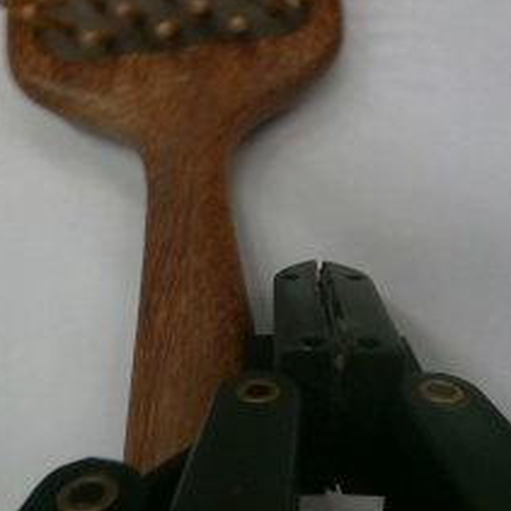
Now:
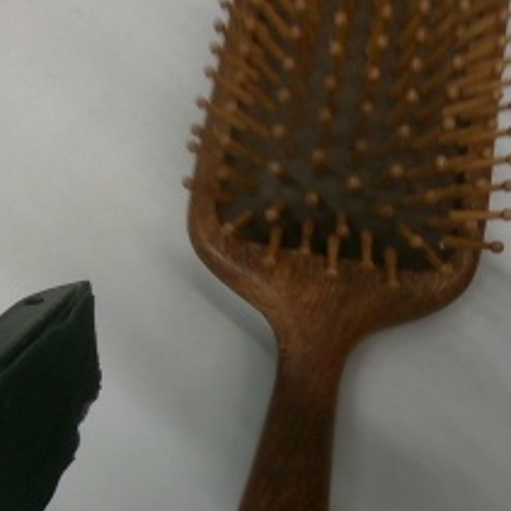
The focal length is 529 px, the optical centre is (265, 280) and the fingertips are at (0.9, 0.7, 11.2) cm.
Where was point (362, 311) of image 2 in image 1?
[225, 88]
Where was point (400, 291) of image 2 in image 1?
[264, 59]
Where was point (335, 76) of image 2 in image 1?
out of view
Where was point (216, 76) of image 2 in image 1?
out of view
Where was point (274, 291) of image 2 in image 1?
[120, 99]
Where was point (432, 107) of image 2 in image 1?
out of view
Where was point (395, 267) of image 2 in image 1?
[250, 38]
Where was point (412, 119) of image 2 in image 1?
out of view
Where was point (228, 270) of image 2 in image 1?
[60, 96]
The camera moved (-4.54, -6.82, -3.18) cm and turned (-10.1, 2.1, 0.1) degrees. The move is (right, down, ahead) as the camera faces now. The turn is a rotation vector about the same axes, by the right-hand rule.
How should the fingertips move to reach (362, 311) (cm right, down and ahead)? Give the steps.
Match in image 1: (225, 88)
Lens distortion: small
Corrected for the turn = (225, 88) rotated by (10.1, -2.1, -0.1) degrees = (201, -27)
Disparity in y = -27 - 311 = -338 px
Pixels from centre = -27 - 280 = -307 px
Depth = (focal length · move down - pixels from centre · move ahead) / disparity = (529 · (-6.82) - (-307) · (-3.18)) / (-338) = (-3607.78 - 976.26) / (-338) = -4584.04 / (-338) = 13.6 cm
Right of the camera = (x - centre x) · depth / focal length = (362 - 265) · 13.6 / 529 = 2.5 cm
Down from the camera = (y - centre y) · depth / focal length = (311 - 280) · 13.6 / 529 = 0.8 cm
Offset = (right, down, depth) - fingertips = (2.5, 0.8, 13.6) - (0.9, 0.7, 11.2) = (1.6, 0.1, 2.4) cm
Between the fingers? no
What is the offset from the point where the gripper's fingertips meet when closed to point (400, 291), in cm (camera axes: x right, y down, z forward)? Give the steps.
Match in image 1: (264, 59)
Lens distortion: small
Corrected for the turn = (264, 59) rotated by (10.1, -2.1, -0.1) degrees = (243, -61)
Disparity in y = -61 - 291 = -352 px
Pixels from centre = -61 - 280 = -341 px
Depth = (focal length · move down - pixels from centre · move ahead) / disparity = (529 · (-6.82) - (-341) · (-3.18)) / (-352) = (-3607.78 - 1084.38) / (-352) = -4692.16 / (-352) = 13.3 cm
Right of the camera = (x - centre x) · depth / focal length = (400 - 265) · 13.3 / 529 = 3.4 cm
Down from the camera = (y - centre y) · depth / focal length = (291 - 280) · 13.3 / 529 = 0.3 cm
Offset = (right, down, depth) - fingertips = (3.4, 0.3, 13.3) - (0.9, 0.7, 11.2) = (2.5, -0.4, 2.1) cm
Between the fingers? no
